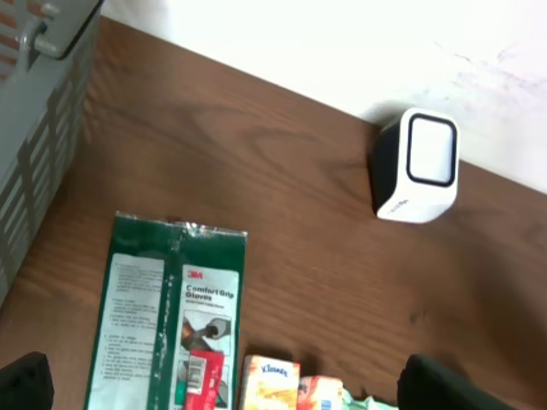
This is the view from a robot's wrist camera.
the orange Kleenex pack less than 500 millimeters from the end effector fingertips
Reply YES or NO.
YES
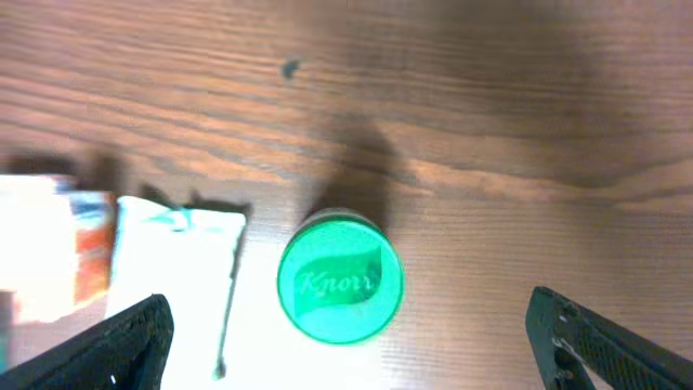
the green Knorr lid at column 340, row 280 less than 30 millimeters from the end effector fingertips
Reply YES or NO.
NO
